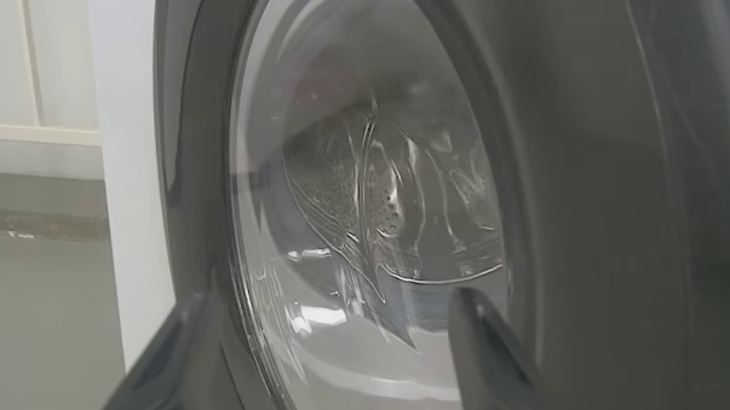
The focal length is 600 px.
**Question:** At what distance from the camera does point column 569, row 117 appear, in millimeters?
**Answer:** approximately 128 mm

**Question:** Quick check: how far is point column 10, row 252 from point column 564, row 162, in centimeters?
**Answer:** approximately 137.2 cm

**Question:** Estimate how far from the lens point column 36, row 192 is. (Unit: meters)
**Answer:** approximately 1.322 m

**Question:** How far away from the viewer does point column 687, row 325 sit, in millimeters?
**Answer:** approximately 111 mm

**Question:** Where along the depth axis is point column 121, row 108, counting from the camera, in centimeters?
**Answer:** approximately 48.4 cm

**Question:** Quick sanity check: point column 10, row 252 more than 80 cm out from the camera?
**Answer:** yes

